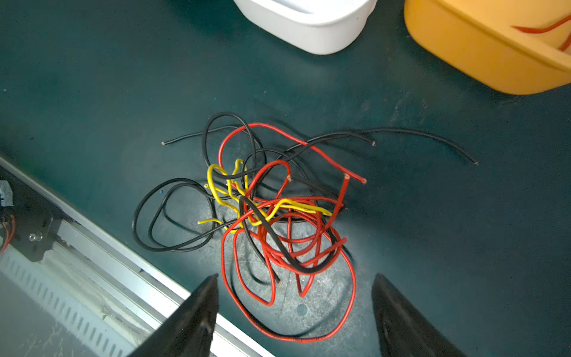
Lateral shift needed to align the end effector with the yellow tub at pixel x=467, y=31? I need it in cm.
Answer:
12.1 centimeters to the right.
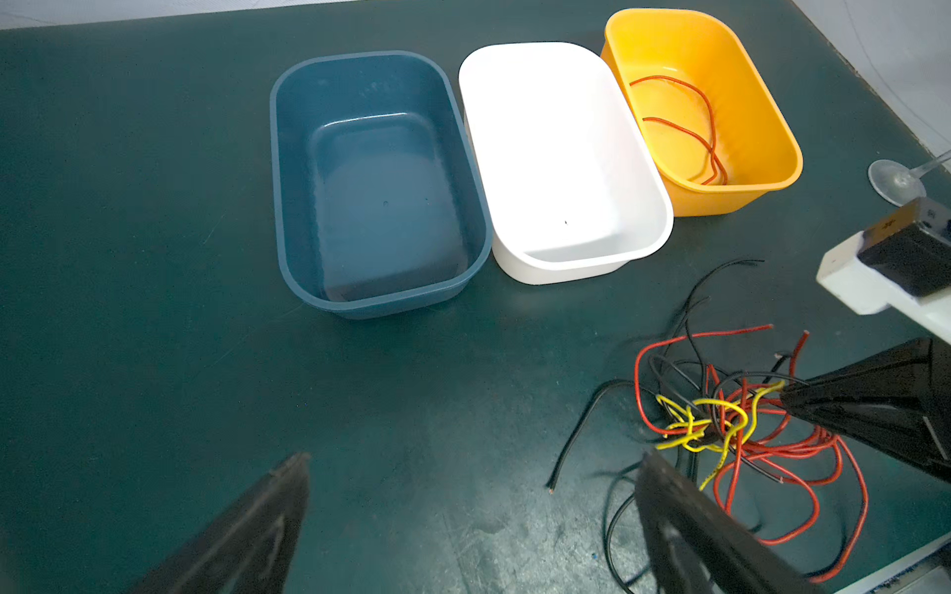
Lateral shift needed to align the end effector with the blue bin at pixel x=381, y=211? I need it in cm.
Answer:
8.4 centimeters to the left.
